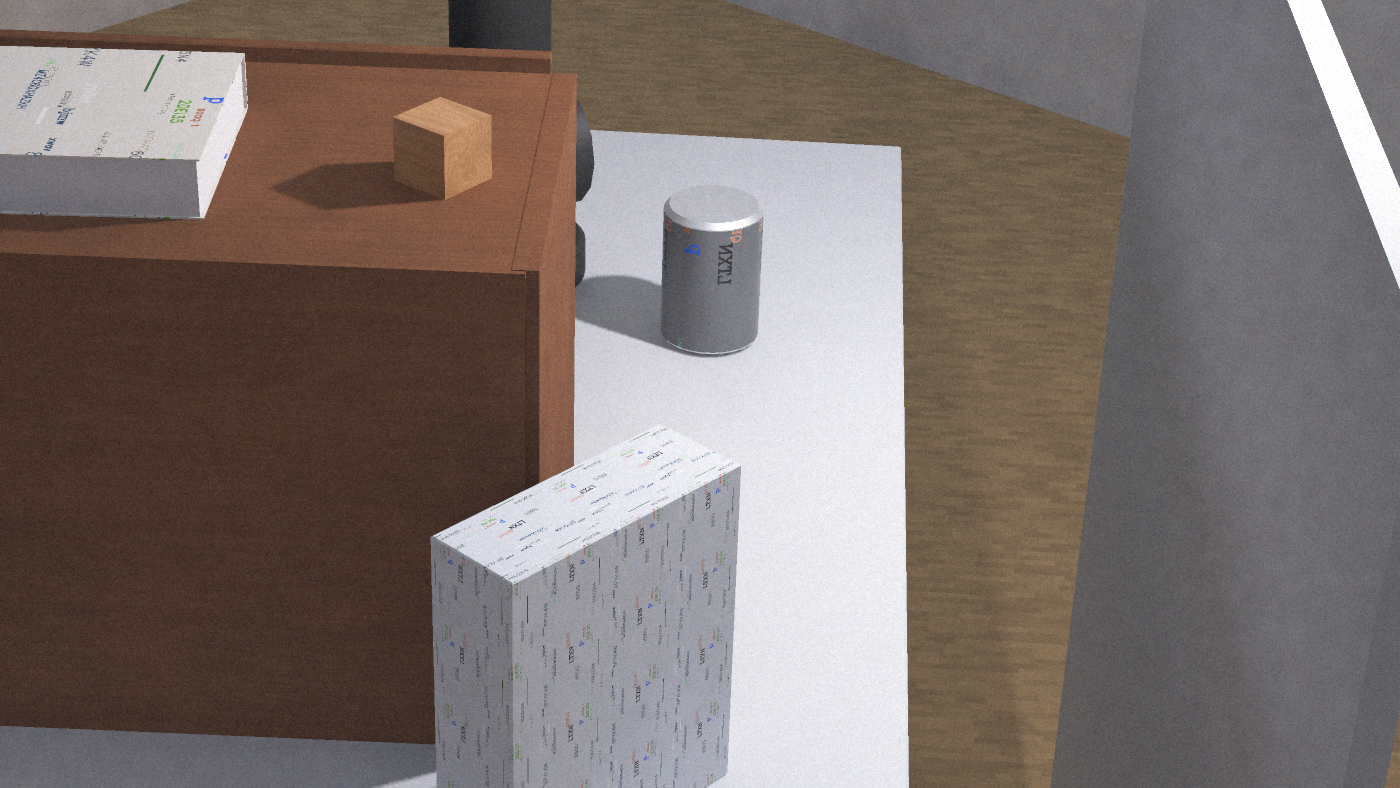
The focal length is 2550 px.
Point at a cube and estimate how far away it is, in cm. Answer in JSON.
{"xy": [442, 147], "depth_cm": 139.6}
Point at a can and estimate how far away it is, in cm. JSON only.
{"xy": [711, 269], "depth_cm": 187.0}
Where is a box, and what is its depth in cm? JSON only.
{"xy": [591, 625], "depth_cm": 132.2}
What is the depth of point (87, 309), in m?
1.352
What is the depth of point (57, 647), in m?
1.460
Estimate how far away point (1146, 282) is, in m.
2.089
